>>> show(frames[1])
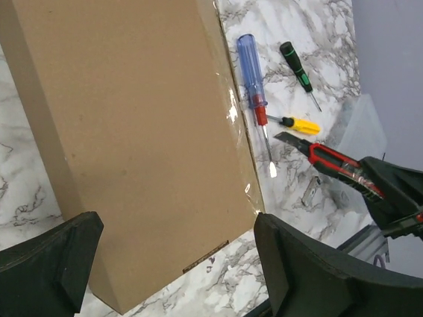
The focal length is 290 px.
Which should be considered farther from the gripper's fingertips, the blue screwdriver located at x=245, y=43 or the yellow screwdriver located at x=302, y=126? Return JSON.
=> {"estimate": "yellow screwdriver"}
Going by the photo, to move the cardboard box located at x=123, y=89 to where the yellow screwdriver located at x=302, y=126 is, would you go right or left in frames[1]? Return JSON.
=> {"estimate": "right"}
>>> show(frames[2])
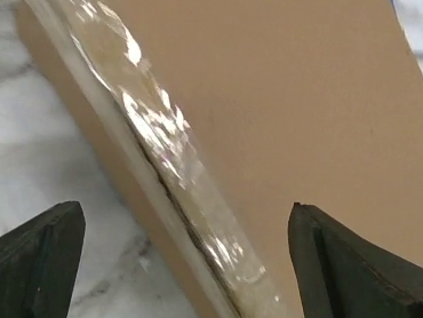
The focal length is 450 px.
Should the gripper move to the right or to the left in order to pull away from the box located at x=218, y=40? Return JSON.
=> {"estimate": "left"}
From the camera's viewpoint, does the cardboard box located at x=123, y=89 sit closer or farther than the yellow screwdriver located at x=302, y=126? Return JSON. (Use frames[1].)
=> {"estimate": "closer"}
